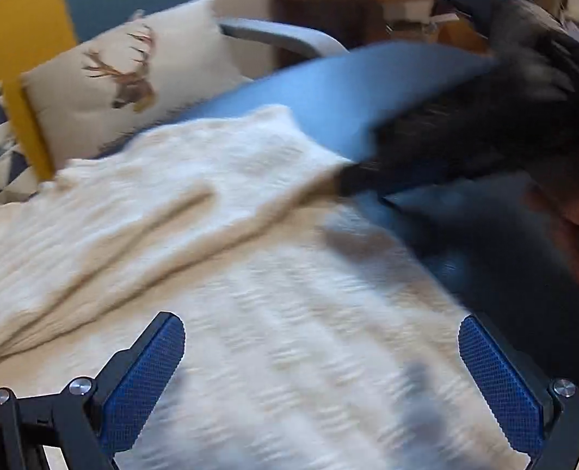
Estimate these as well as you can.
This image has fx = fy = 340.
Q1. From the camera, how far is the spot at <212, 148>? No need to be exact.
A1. I'd say 267 millimetres.

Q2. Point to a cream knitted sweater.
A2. <195, 270>

